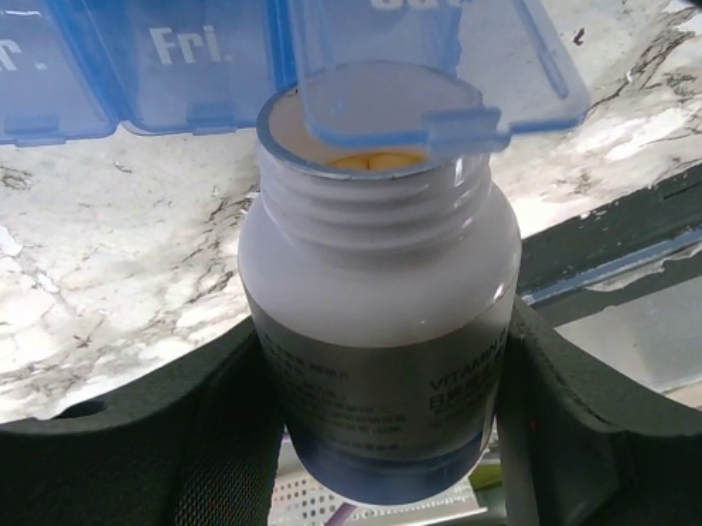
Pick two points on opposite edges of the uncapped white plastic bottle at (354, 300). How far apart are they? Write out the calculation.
Real size: about 4.6 cm
Edges: (244, 284), (508, 324)
Size in pixels = sqrt((508 - 244)^2 + (324 - 284)^2) = 267 px
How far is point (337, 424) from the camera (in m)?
0.10
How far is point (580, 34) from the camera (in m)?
0.13
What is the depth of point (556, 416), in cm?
7.8
